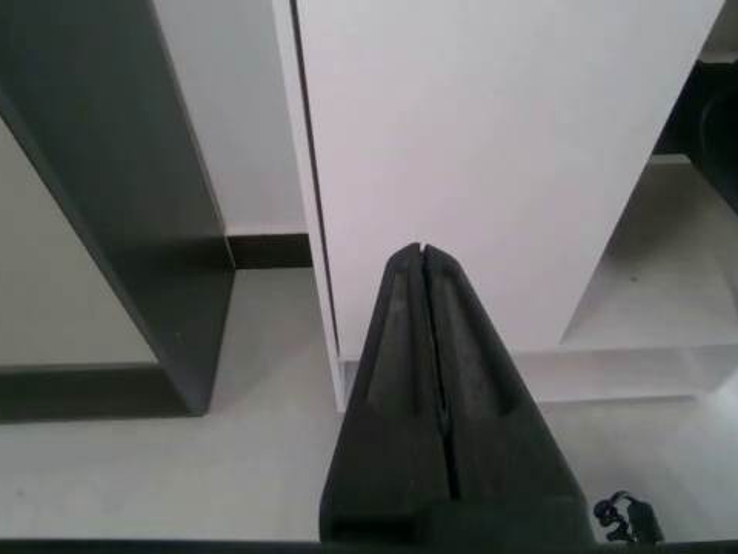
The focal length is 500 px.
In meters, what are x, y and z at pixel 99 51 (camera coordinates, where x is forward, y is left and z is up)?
(0.454, 0.240, 0.201)

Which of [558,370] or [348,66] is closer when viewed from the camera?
[348,66]

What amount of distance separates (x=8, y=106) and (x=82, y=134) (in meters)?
0.079

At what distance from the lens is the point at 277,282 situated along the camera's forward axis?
859mm

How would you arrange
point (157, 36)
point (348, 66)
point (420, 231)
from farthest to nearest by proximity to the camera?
point (157, 36) → point (420, 231) → point (348, 66)

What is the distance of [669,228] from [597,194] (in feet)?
1.152

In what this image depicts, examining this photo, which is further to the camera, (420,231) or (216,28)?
(216,28)

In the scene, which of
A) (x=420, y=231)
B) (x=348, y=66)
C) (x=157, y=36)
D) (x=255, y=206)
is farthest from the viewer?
(x=255, y=206)

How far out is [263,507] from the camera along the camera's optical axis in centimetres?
61.8

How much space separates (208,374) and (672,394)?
2.110ft

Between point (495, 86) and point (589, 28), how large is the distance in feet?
0.209

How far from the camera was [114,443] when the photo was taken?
67.8cm

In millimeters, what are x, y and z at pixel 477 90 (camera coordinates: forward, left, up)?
(332, -72, 123)

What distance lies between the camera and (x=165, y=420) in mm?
700

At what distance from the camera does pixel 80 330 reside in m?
0.532

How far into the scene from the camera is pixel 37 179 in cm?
38.9

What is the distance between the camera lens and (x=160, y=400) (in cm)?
69.6

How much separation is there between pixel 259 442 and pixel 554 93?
555 mm

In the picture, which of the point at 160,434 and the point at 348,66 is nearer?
the point at 348,66

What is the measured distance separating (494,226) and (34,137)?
357 millimetres

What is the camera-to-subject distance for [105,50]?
46.3cm

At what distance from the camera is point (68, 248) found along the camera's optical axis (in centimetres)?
44.5

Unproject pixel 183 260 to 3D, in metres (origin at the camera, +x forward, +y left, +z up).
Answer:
(0.642, 0.234, 0.020)
